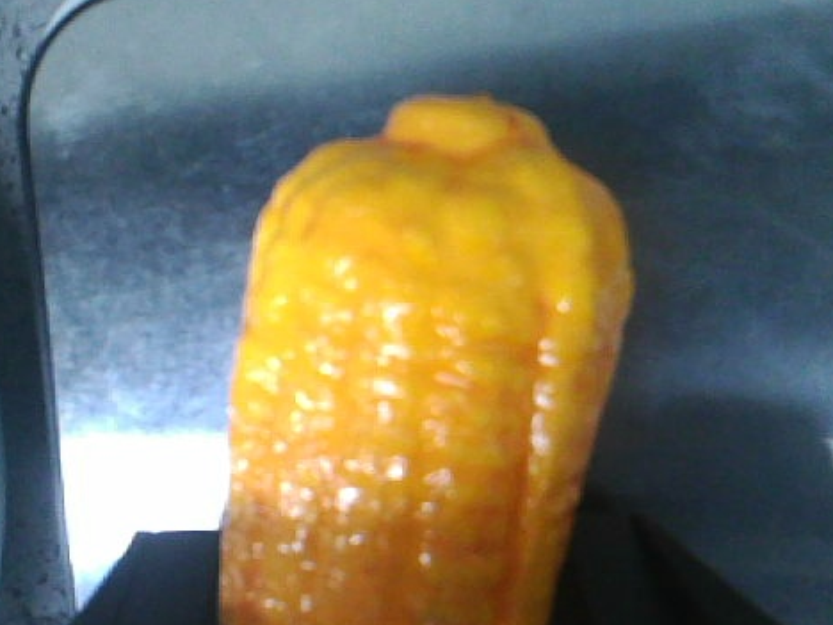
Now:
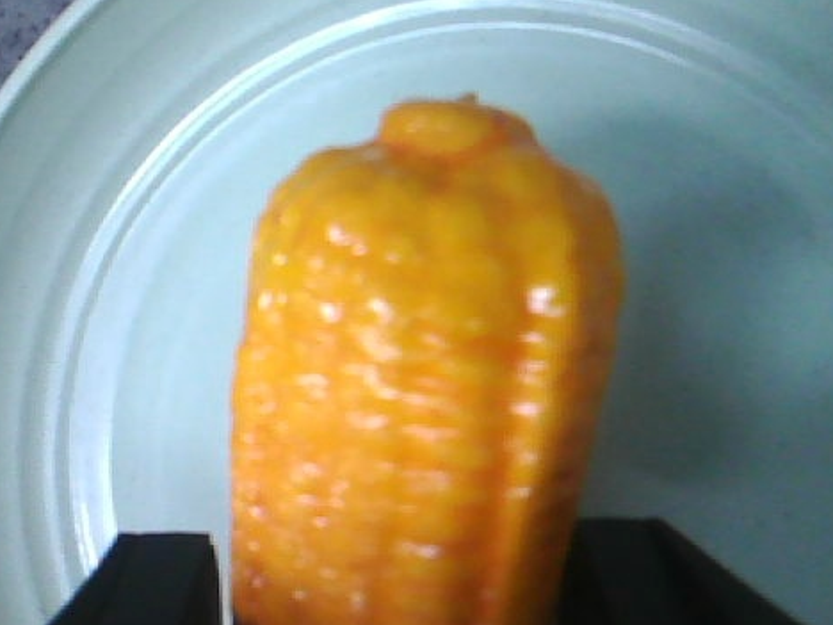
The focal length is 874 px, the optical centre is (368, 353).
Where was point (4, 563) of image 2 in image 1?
out of view
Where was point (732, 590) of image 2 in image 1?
on the gripper
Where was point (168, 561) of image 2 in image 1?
on the gripper
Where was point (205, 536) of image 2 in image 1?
on the gripper
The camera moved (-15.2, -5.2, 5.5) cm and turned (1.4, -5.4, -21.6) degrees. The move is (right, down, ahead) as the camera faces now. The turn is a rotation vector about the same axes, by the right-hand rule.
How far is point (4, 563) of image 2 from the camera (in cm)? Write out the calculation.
In image 1: out of view, so can't triangulate
Depth by eye ≈ 17.3 cm
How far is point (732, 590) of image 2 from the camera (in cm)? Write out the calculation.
In image 1: it moves with the camera, so can't triangulate
Depth by eye ≈ 8.3 cm
